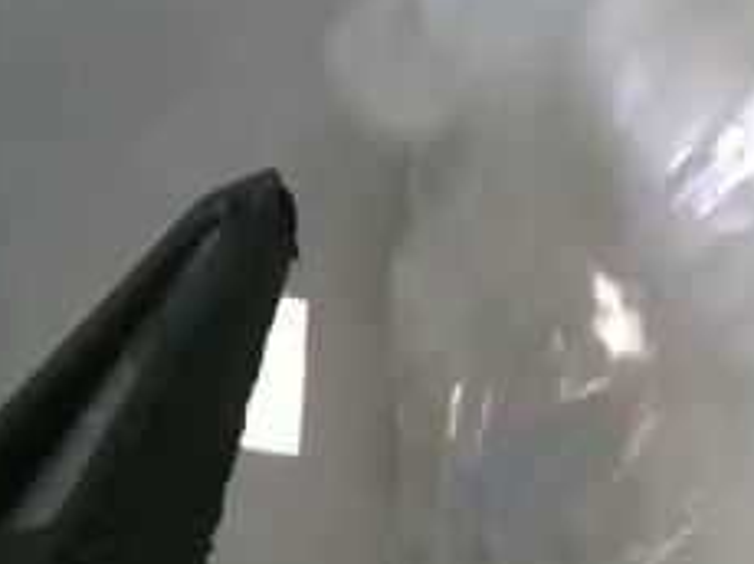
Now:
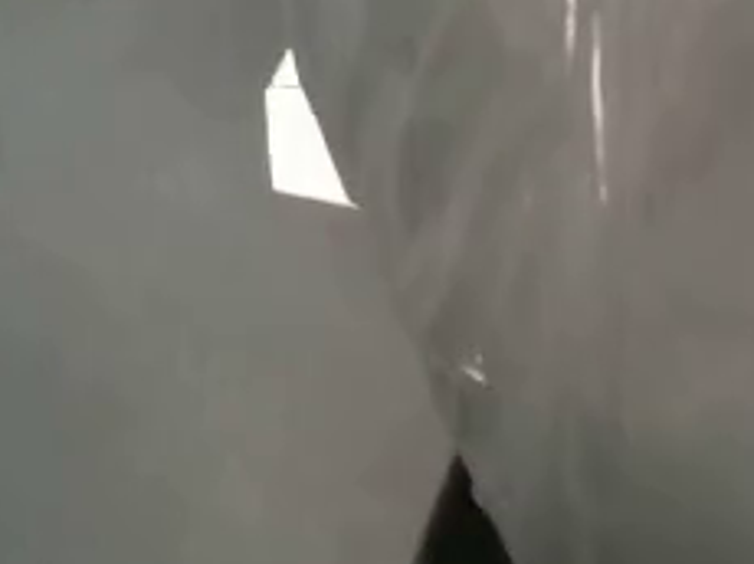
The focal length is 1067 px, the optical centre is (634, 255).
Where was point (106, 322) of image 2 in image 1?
out of view
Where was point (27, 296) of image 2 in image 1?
out of view
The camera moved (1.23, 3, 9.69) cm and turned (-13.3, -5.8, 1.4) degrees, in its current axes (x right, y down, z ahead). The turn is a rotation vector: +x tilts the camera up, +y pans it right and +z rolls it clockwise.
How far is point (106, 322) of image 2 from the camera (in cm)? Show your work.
Match in image 1: out of view, so can't triangulate
Depth ≈ 15.7 cm
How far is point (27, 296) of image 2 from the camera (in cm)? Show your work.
Match in image 1: out of view, so can't triangulate
Depth ≈ 16.0 cm
